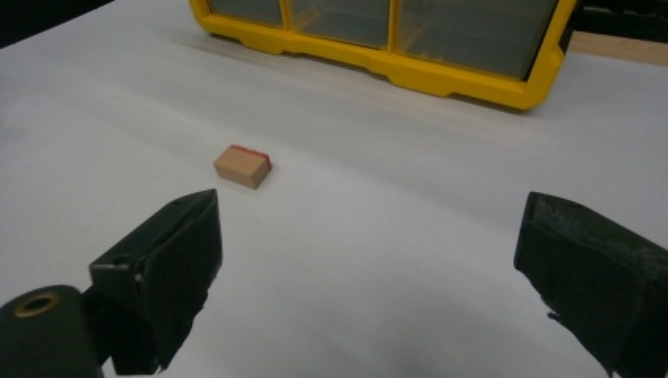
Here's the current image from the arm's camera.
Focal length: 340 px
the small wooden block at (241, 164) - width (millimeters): 25
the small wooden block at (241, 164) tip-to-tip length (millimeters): 39
